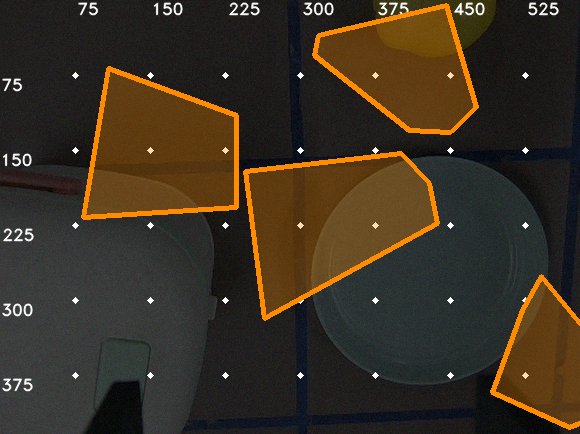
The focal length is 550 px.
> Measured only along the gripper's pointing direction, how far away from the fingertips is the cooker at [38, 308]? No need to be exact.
124 millimetres
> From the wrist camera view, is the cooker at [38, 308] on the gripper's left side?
yes
